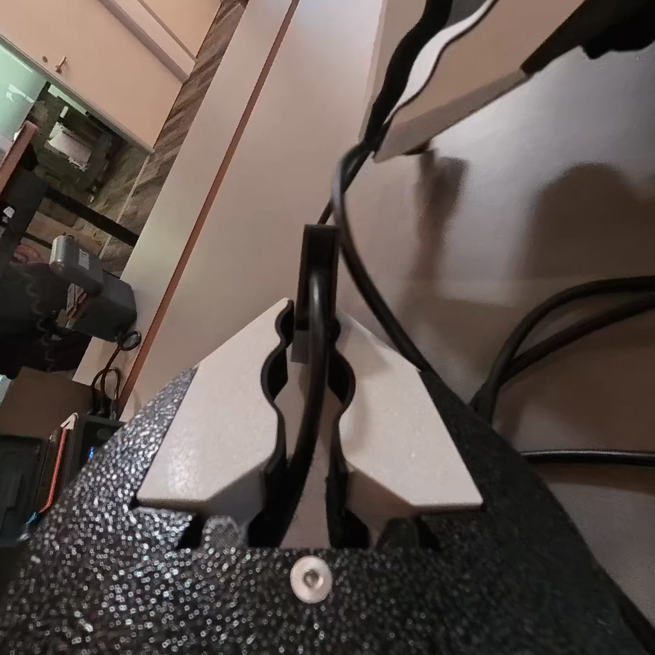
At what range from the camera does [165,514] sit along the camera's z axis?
5.9 centimetres

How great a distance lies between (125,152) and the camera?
430.1 cm

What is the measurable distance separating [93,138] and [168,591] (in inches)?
191.99

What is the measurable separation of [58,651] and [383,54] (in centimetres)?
17.5

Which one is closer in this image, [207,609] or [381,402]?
[207,609]

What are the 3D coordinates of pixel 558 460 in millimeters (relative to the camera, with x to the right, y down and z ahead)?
(71, 42, 111)

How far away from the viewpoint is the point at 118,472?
65mm

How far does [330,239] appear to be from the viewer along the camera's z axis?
0.315 ft

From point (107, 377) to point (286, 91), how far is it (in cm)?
35.0

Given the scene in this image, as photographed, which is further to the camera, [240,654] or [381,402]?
[381,402]

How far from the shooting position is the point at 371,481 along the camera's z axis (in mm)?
67

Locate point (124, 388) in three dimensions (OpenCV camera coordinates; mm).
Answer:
(-199, 59, 324)

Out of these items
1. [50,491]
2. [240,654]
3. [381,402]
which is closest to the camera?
[240,654]

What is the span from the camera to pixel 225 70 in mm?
510

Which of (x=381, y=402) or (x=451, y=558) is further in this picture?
(x=381, y=402)

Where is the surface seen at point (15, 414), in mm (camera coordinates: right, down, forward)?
(-325, 90, 337)

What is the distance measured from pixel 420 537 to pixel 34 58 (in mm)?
4264

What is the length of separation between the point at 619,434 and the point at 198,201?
0.401 metres

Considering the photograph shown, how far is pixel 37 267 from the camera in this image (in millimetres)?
1605

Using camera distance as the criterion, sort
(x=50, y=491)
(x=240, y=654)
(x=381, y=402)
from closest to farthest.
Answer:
(x=240, y=654) → (x=381, y=402) → (x=50, y=491)

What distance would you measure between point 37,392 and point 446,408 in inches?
16.95

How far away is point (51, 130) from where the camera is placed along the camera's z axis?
126.61 inches

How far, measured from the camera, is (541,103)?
0.568ft
